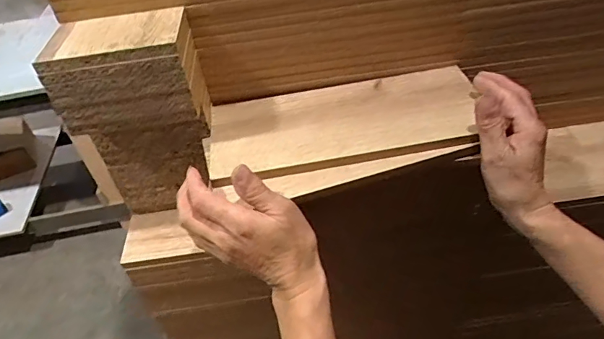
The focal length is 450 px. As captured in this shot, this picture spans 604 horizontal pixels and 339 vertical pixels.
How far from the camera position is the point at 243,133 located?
1.648 ft

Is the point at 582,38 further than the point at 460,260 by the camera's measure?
No

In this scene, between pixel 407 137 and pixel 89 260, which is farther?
pixel 89 260

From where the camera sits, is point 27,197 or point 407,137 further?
point 27,197

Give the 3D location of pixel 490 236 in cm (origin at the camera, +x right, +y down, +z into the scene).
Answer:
(24.3, 8.7, 58.4)

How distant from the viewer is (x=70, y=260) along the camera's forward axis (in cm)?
217.6

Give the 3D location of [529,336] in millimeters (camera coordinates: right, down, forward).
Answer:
(395, 290, 787)

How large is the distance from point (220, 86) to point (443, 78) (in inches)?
10.52

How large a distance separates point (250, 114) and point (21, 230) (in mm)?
2015

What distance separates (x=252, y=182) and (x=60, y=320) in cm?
213.2

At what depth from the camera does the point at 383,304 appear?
0.688 m

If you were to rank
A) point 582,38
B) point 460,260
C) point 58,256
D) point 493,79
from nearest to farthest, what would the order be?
point 493,79 < point 582,38 < point 460,260 < point 58,256

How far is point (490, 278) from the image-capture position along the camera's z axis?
0.649 metres

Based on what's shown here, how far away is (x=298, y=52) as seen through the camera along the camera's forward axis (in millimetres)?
534

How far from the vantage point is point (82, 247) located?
2.224 metres

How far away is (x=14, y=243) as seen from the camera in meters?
2.217

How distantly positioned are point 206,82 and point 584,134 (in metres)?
0.520

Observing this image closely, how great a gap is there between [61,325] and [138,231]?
1.887 metres

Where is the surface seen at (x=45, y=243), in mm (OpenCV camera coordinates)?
(-1288, 372, 2283)

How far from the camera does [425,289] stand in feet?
2.188

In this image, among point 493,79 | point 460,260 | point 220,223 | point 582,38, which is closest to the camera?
point 220,223

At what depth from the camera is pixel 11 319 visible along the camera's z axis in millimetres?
1993

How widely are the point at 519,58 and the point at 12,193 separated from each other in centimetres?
257.2
